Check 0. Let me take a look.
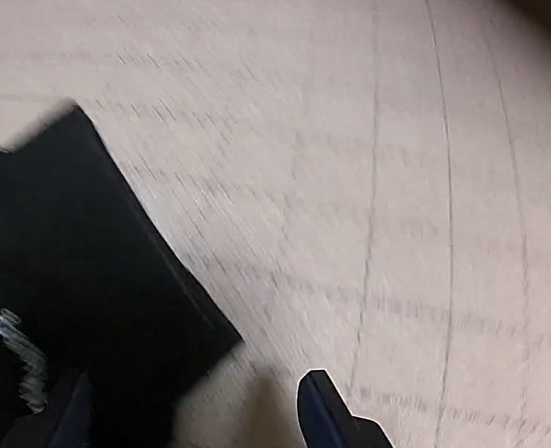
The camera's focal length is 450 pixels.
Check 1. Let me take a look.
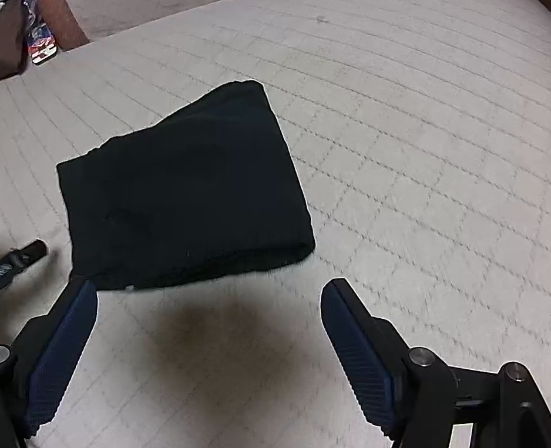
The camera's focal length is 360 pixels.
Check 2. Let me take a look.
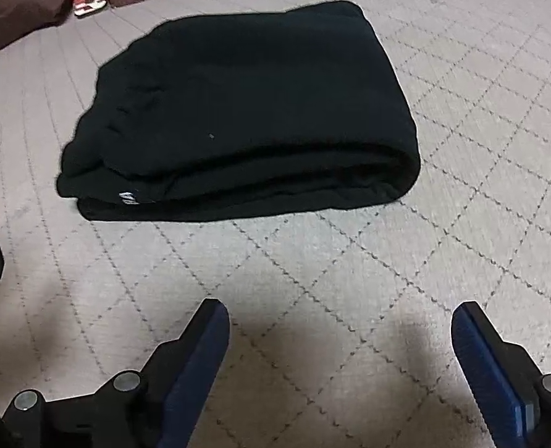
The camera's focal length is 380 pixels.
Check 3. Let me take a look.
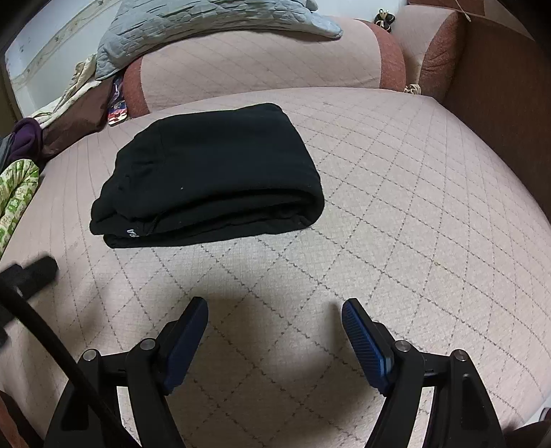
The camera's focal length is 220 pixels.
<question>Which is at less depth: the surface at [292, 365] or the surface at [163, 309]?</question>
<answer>Looks like the surface at [292, 365].</answer>
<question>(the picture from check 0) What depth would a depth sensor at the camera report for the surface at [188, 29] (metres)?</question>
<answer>About 0.238 metres from the camera.</answer>
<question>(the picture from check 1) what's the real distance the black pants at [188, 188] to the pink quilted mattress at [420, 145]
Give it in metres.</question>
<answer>Somewhere around 0.210 metres.</answer>
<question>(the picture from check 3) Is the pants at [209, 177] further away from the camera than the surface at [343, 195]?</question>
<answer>no</answer>
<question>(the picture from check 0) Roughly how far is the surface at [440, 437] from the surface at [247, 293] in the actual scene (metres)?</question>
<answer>I get 0.091 metres.</answer>
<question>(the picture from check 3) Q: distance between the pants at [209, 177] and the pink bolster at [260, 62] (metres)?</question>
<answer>0.456 metres</answer>
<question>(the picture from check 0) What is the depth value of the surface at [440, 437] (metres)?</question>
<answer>Roughly 0.138 metres from the viewpoint.</answer>
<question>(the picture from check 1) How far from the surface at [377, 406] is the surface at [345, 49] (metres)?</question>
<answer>About 0.404 metres, straight-line.</answer>
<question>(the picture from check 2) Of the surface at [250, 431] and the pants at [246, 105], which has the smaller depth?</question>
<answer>The surface at [250, 431] is closest.</answer>
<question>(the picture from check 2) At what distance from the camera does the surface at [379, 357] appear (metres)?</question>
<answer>Somewhere near 0.145 metres.</answer>
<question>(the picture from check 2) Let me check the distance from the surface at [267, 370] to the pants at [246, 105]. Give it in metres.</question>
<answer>~0.121 metres</answer>
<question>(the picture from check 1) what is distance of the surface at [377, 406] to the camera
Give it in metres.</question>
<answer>Maybe 0.078 metres.</answer>
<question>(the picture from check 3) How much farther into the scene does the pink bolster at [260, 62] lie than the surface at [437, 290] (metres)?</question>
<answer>That's about 0.302 metres.</answer>
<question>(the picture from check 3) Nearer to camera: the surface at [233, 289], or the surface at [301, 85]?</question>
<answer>That's the surface at [233, 289].</answer>
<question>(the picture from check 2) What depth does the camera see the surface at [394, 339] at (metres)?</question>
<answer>I'd estimate 0.148 metres.</answer>
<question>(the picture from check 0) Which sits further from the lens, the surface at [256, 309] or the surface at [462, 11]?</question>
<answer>Farther: the surface at [462, 11]</answer>
